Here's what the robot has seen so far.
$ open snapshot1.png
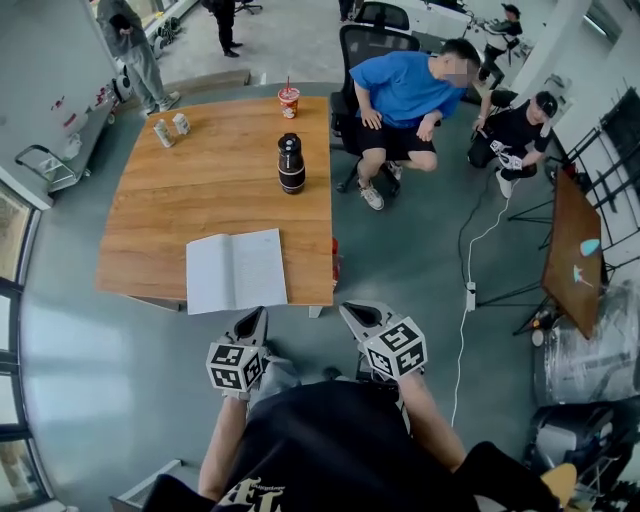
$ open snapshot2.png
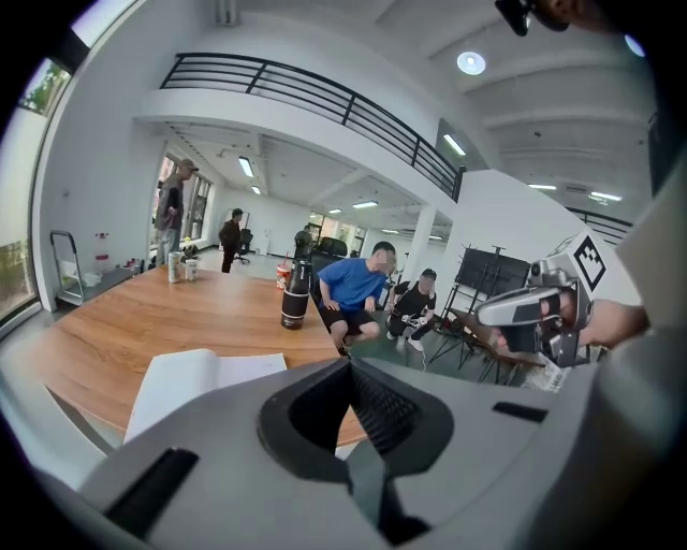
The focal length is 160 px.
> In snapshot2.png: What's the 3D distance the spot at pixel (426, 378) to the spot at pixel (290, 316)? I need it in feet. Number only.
1.8
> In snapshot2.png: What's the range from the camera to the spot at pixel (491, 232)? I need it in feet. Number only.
8.1
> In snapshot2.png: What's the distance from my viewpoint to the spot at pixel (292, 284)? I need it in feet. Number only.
1.8
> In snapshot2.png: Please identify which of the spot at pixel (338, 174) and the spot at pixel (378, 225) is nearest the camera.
spot at pixel (338, 174)
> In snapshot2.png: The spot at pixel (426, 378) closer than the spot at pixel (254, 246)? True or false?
true
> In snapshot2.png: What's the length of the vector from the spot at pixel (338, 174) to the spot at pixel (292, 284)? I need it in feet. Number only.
11.6
